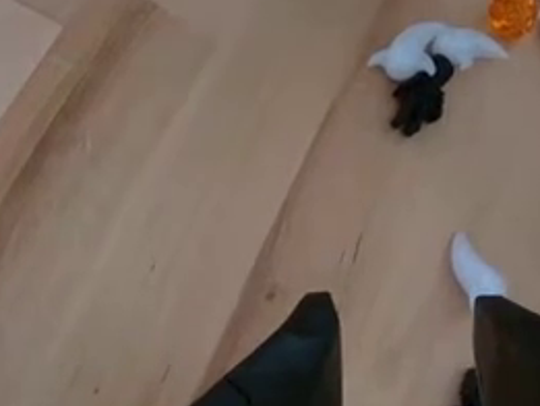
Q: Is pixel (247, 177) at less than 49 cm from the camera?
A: yes
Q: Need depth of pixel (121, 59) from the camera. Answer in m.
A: I'd say 0.238 m.
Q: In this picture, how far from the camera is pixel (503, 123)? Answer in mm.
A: The depth is 272 mm.
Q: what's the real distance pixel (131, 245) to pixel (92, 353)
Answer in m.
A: I'd say 0.035 m.
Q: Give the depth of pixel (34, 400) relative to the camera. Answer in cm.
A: Roughly 20.6 cm from the viewpoint.
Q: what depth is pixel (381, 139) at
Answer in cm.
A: Looks like 25.6 cm.
